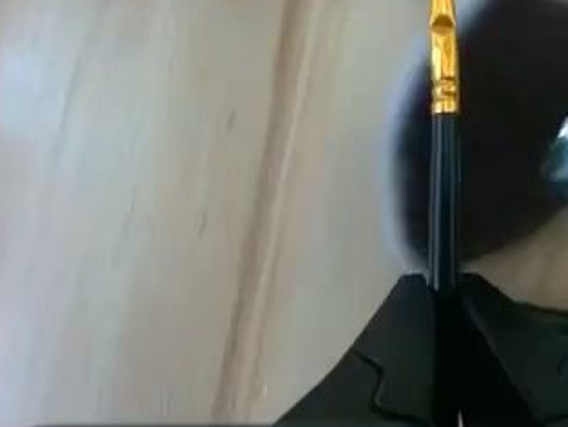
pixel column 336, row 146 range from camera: 13.7 centimetres.
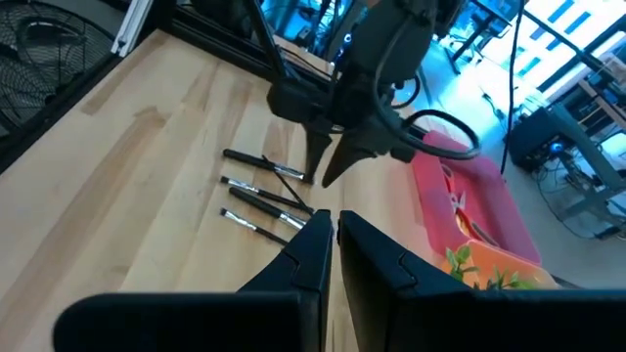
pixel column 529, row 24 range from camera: 381.1 centimetres.
